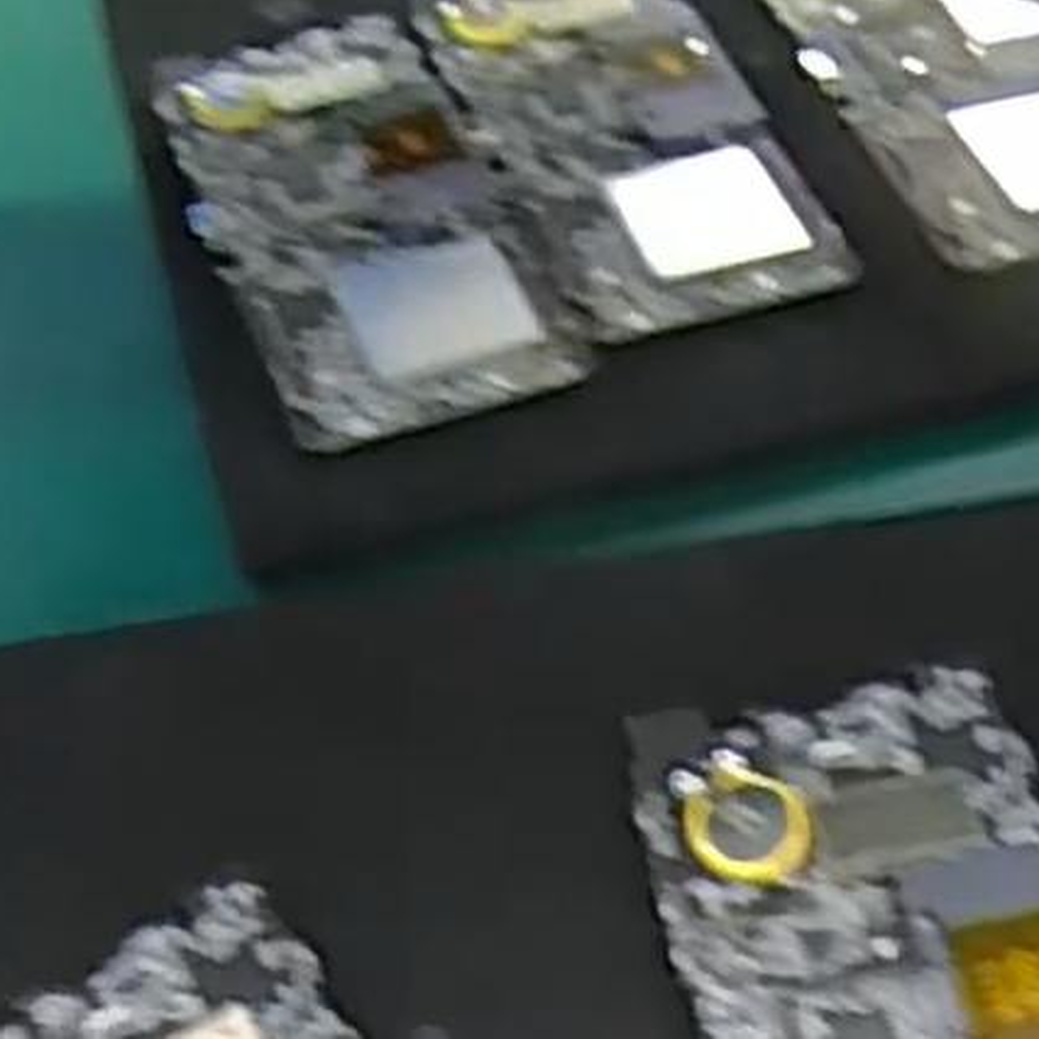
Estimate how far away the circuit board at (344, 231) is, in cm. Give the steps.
Edge pixels: (270, 44), (458, 419)
Actual size ≈ 10.5 cm
Apparent size = sqrt((458 - 270)^2 + (419 - 44)^2) = 419 px
Focal length ≈ 1880 px
Distance from the camera = focal length * actual size / apparent size = 1880 * 10.5 / 419 = 47.1 cm
